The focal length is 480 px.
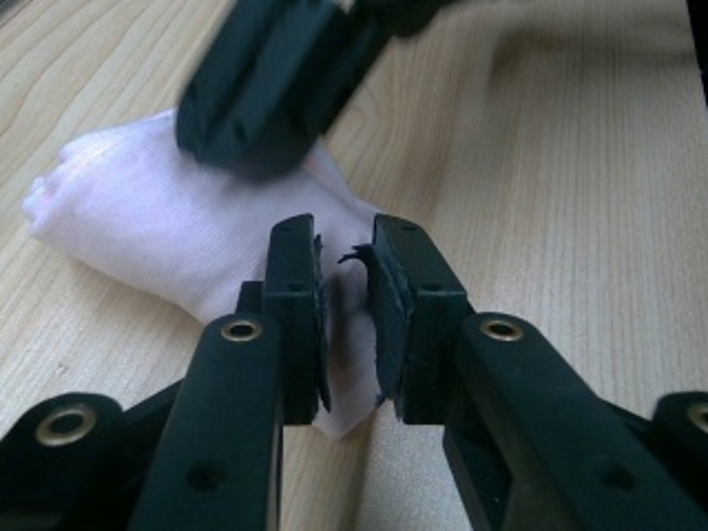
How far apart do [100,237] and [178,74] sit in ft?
0.344

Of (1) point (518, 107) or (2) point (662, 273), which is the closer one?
(2) point (662, 273)

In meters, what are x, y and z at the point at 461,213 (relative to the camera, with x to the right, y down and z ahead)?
(0.031, -0.015, 0.146)

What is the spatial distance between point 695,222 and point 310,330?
13.4 cm

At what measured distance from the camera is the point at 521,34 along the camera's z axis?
198 mm

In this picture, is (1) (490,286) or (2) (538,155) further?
(2) (538,155)

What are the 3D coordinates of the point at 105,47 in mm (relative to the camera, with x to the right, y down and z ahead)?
(-98, -86, 180)

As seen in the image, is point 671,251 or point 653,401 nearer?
point 653,401

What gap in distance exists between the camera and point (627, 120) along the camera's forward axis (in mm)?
173

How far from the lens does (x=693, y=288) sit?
0.449 feet

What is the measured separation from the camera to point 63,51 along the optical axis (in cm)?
17.8

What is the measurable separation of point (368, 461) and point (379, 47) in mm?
86

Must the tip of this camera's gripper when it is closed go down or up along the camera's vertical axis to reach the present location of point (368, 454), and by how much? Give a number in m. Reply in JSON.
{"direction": "down", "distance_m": 0.040}

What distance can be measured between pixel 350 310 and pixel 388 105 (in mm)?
100

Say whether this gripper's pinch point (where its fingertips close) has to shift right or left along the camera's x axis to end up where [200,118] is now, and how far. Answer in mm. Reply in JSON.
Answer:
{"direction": "left", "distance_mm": 31}

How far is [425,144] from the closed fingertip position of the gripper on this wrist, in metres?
0.068

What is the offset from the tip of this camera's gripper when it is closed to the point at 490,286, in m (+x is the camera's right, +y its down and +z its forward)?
(0.037, 0.004, 0.020)

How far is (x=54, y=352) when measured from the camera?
0.370 ft

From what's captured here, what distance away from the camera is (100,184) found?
9.0 cm

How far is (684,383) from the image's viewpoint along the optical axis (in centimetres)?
12.2

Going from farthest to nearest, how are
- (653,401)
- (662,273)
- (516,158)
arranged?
(516,158), (662,273), (653,401)

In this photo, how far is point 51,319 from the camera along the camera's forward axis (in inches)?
4.62

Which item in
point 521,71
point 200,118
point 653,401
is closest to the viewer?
point 200,118

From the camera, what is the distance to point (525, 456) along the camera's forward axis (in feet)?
0.171

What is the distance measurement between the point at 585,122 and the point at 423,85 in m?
0.056

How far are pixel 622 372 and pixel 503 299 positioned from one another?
0.105 ft

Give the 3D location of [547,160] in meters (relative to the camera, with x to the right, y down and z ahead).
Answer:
(0.062, -0.034, 0.160)
